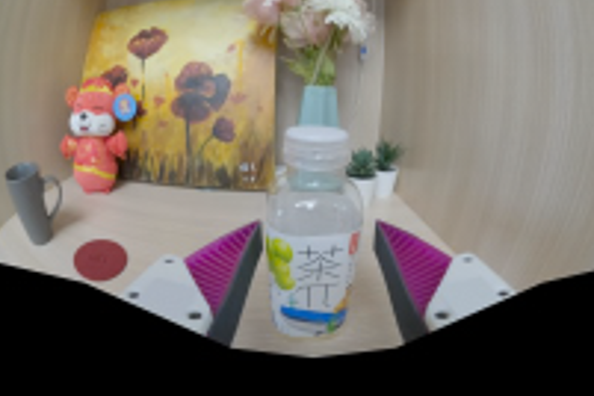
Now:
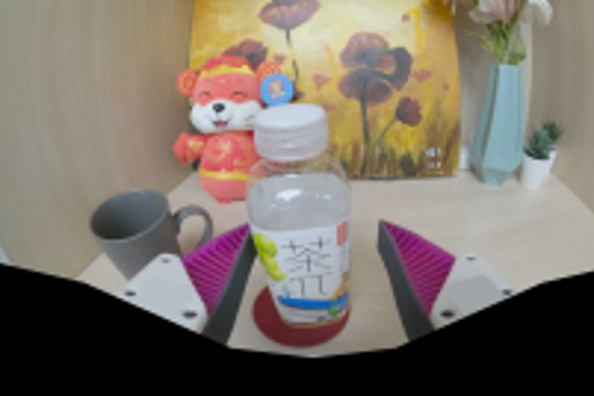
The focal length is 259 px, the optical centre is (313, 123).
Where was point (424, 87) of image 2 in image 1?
[238, 108]
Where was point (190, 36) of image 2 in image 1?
[85, 59]
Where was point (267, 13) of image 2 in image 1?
[133, 44]
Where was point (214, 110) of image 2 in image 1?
[80, 119]
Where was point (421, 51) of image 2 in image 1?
[239, 77]
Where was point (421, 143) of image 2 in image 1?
[234, 158]
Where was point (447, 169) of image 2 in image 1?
[261, 184]
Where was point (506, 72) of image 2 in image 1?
[312, 92]
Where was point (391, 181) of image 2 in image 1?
[210, 190]
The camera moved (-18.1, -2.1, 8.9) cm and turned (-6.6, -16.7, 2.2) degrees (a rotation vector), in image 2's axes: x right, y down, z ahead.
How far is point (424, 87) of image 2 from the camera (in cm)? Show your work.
Same point in image 1: (238, 108)
Lens distortion: too large to triangulate
Depth ≈ 39.3 cm
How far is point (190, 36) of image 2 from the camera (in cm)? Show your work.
Same point in image 1: (85, 59)
Lens distortion: too large to triangulate
Depth ≈ 46.3 cm
